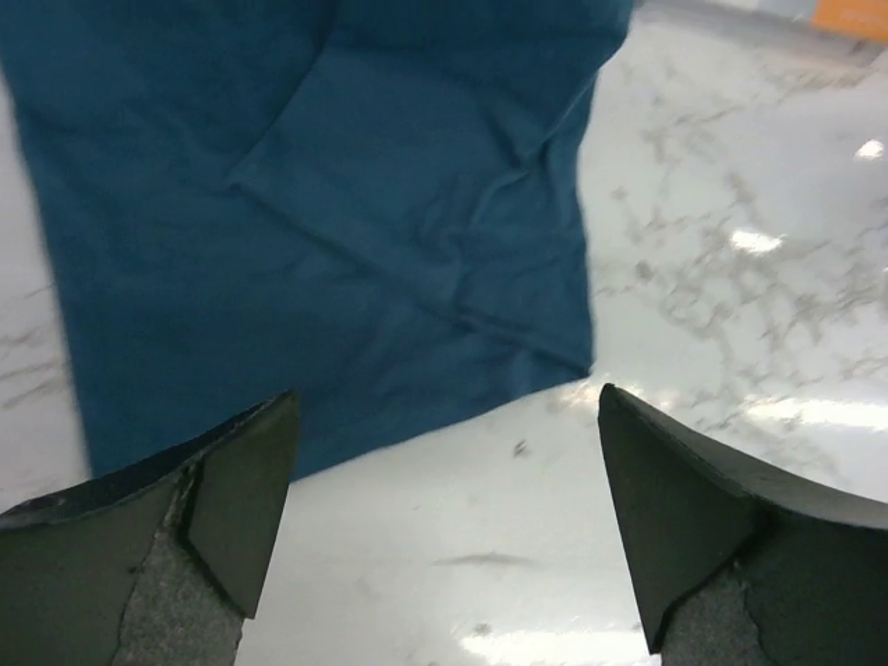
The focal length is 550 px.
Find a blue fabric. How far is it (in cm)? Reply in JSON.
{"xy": [312, 197], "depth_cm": 27.7}
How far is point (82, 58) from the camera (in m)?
0.272
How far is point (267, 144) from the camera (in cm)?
27.4
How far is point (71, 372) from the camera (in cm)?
24.2
